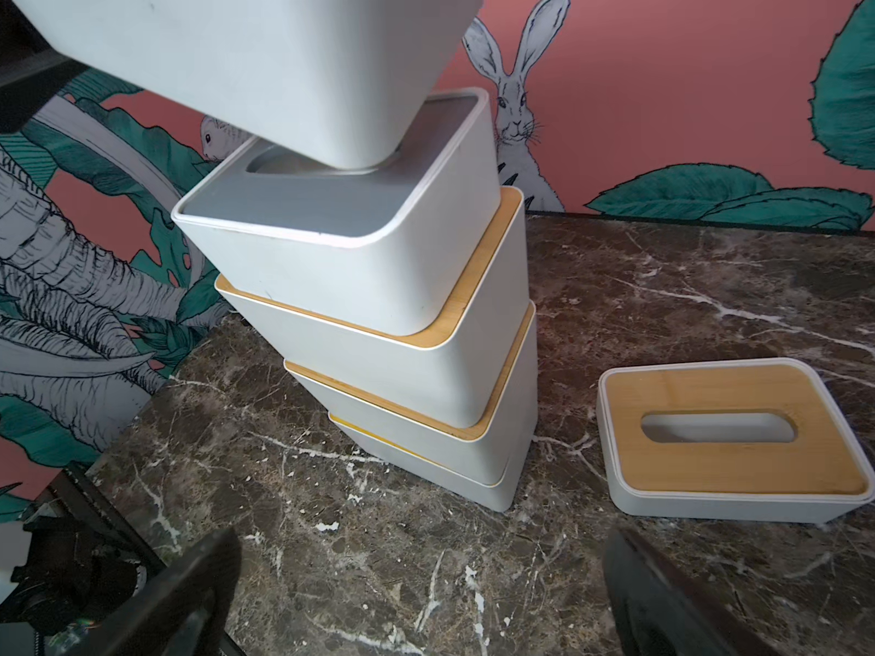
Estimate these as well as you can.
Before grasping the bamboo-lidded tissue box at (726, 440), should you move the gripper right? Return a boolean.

True

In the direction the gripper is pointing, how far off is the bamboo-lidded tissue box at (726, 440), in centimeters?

20.6 centimeters

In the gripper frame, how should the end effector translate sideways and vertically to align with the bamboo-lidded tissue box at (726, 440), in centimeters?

28.6 centimeters to the right and 14.5 centimeters down

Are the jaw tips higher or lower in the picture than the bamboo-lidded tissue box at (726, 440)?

Lower

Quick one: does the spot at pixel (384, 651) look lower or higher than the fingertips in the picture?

Lower

